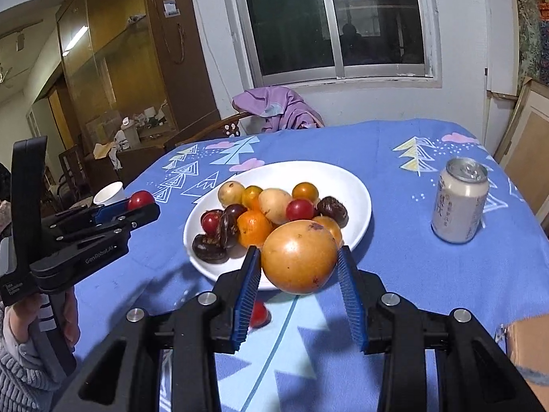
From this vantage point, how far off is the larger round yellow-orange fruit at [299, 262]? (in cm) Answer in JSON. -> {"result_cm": 11.0}
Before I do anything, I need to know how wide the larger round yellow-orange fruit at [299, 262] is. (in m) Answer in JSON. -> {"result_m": 0.036}
